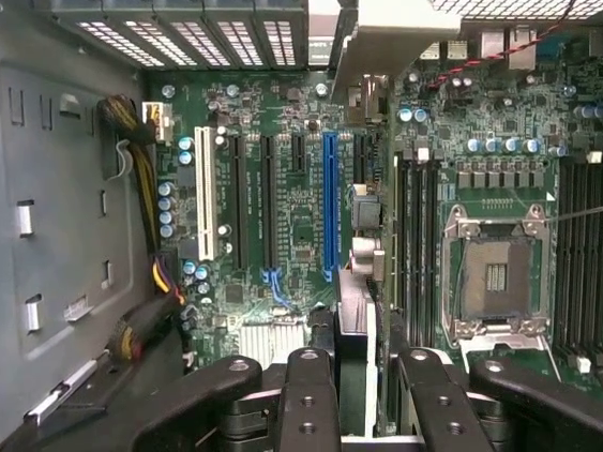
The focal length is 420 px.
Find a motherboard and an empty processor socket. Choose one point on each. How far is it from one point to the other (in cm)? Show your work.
Motherboard: at (288, 120), depth ~ 28.1 cm
Empty processor socket: at (493, 275), depth ~ 29.5 cm
Gap across the image ~ 17.7 cm
Depth gap = 29.5 - 28.1 = 1.4 cm
Distance = sqrt(gap across the image**2 + depth gap**2) = sqrt(17.7**2 + 1.4**2) = 17.8 cm
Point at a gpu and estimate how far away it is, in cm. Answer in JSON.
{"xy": [352, 339], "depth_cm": 12.4}
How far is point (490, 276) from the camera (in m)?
0.29
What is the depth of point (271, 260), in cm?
28.0
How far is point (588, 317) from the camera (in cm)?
29.9
